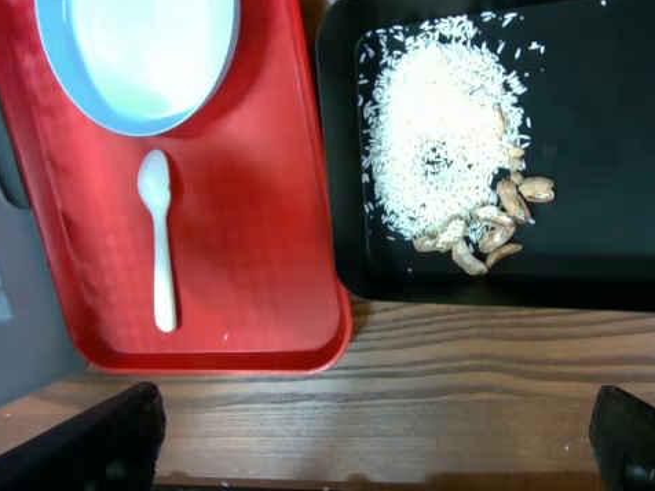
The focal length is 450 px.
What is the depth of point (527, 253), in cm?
29.2
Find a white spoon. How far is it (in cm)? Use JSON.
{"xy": [153, 180], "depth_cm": 36.7}
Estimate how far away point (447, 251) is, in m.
0.31
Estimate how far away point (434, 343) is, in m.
0.33
